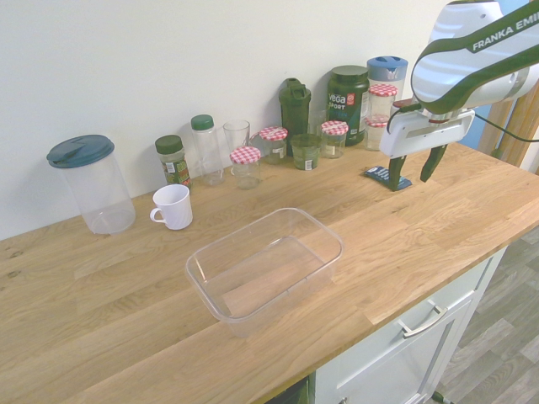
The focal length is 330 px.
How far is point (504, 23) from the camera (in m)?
0.361
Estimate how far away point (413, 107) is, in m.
0.584
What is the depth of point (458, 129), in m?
0.649
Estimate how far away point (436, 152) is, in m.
0.683
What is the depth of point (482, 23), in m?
0.476
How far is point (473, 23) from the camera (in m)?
0.484
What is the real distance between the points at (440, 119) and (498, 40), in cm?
23.3
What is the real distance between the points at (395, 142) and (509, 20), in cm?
26.0
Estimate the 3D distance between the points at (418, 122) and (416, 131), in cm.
2.2
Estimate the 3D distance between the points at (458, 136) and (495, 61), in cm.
31.2
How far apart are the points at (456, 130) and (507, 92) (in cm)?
19.4
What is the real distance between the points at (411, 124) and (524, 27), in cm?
24.6
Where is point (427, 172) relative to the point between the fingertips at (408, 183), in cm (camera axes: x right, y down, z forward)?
3.8, -2.4, -0.5
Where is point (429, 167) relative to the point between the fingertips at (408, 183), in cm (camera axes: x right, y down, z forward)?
3.9, -3.5, -1.5
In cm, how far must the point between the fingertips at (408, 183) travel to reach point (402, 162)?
9.3
